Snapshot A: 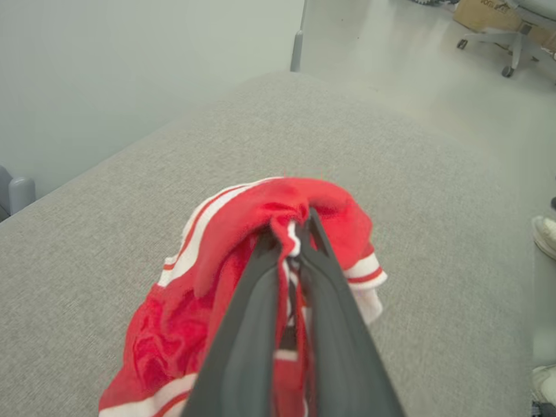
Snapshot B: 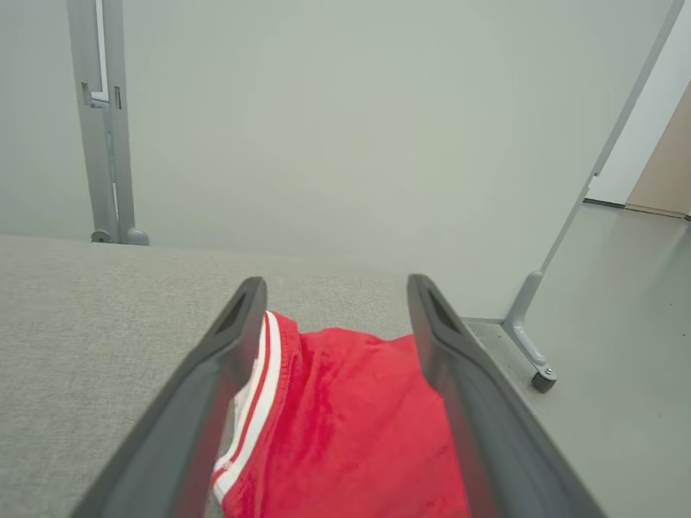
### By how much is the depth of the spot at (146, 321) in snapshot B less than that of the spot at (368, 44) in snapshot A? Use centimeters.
148.0 cm

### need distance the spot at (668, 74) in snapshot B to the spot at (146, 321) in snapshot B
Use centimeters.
around 403.5 cm

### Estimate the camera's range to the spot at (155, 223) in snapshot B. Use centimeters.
around 68.8 cm

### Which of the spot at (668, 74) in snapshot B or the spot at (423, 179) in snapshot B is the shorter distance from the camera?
the spot at (423, 179) in snapshot B

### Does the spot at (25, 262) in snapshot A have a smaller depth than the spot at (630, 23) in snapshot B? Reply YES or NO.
YES

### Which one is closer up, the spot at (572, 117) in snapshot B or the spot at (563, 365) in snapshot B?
the spot at (572, 117) in snapshot B

